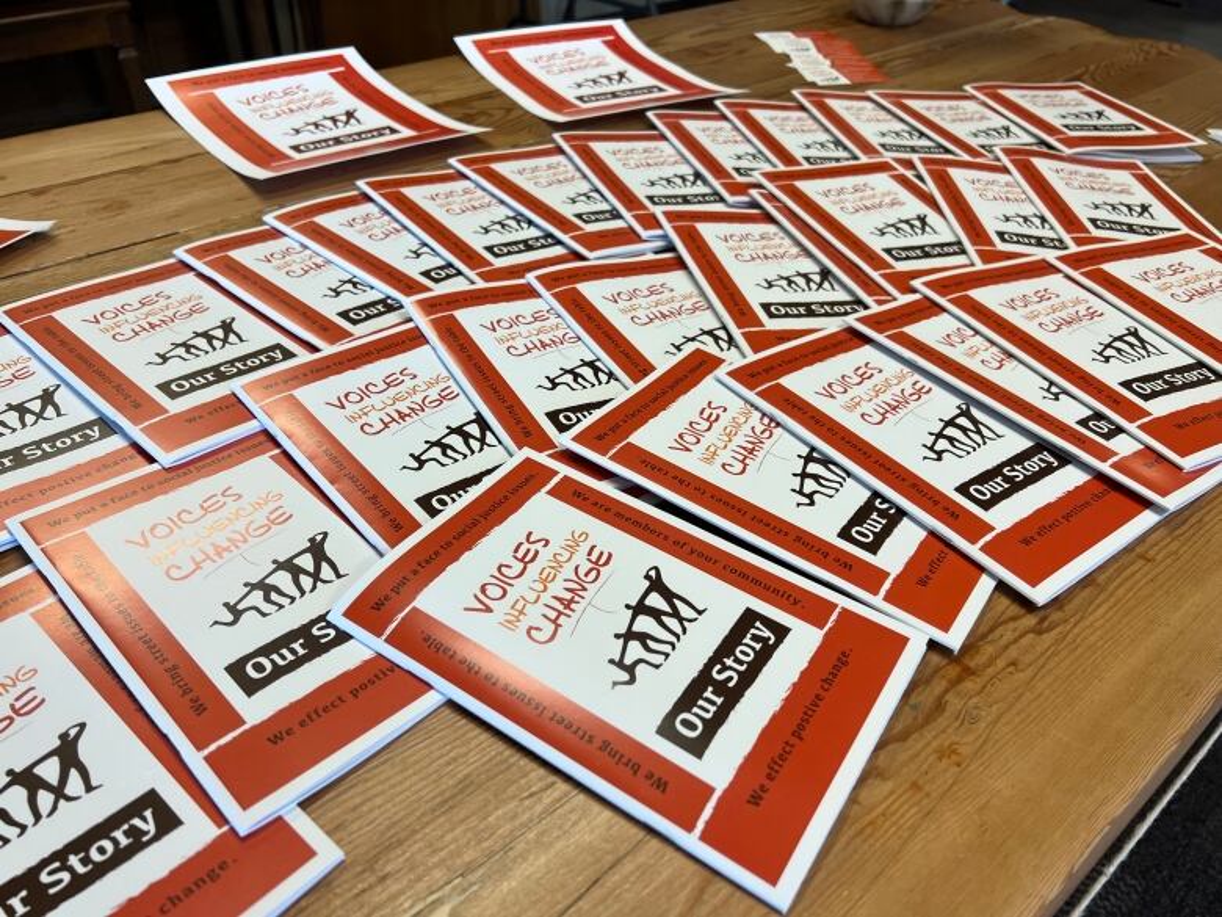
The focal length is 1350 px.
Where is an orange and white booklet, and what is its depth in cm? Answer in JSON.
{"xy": [647, 665], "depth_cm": 49.7}
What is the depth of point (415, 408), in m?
0.61
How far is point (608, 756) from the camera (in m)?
0.47
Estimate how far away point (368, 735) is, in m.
0.47
